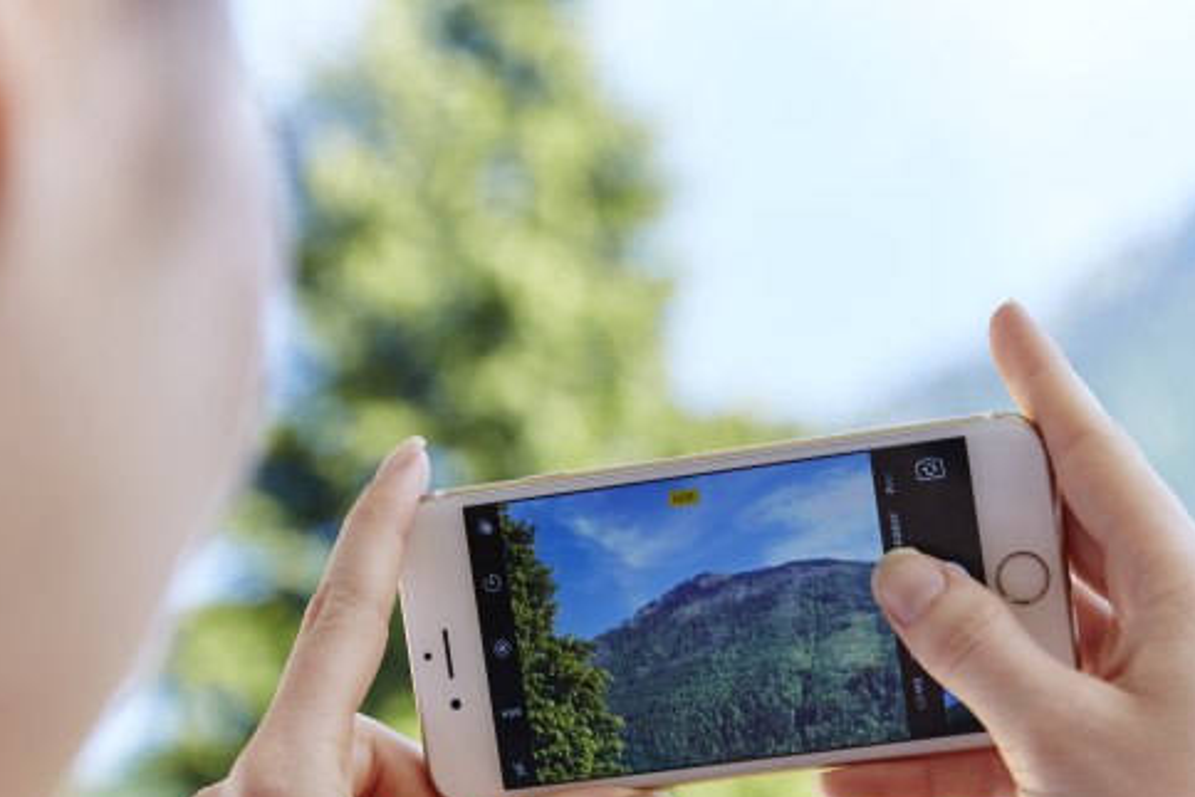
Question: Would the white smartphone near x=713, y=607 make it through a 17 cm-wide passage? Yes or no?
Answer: Yes.

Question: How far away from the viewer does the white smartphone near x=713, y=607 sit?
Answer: Its depth is about 61.4 cm.

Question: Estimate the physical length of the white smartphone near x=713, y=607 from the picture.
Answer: Roughly 14.0 cm.

